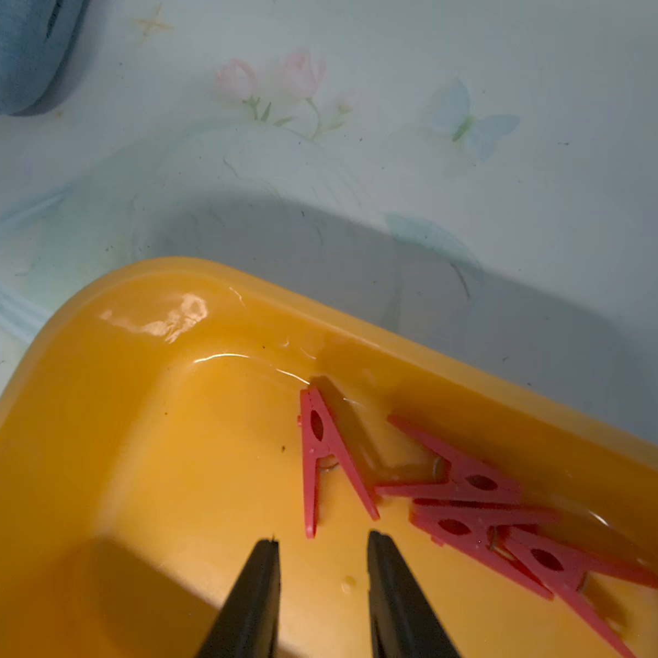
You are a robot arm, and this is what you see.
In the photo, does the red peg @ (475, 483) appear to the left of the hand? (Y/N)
N
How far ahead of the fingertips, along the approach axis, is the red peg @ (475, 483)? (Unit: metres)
0.049
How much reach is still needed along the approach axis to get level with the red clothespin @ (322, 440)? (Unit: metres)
0.062
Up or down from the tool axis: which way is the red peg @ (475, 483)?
down
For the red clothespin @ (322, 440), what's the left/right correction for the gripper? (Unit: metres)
right 0.002
